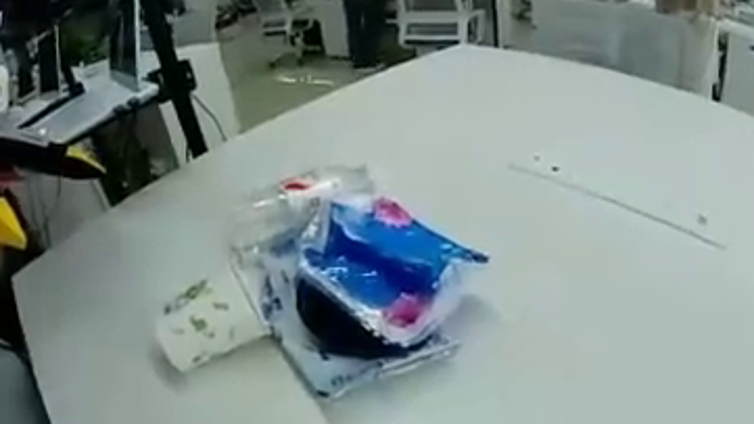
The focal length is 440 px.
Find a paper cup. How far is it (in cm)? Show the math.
Location: (211, 320)
Opposite edges: (186, 289), (222, 353)
Apparent span = sqrt((222 - 186)^2 + (353 - 289)^2) = 73 px
True span: about 5.7 cm
Distance from the camera = focal length * true span / apparent span = 440 * 5.7 / 73 = 34.4 cm
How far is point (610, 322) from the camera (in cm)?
31.0
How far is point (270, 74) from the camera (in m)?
4.150
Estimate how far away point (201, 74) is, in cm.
192.5
